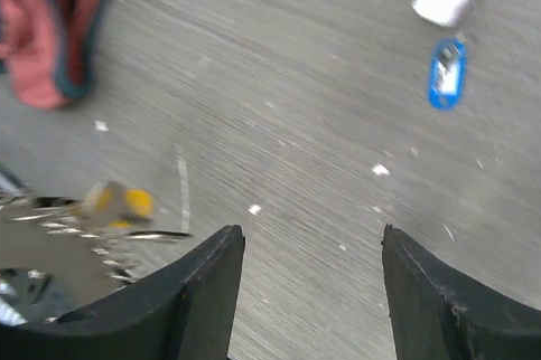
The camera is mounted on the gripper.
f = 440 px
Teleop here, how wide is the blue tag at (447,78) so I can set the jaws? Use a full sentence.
The blue tag at (447,78) measures 2.3 cm across.

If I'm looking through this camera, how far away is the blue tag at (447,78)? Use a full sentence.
The blue tag at (447,78) has a depth from the camera of 30.4 cm.

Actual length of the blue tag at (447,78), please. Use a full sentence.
The physical length of the blue tag at (447,78) comes to roughly 5.0 cm.

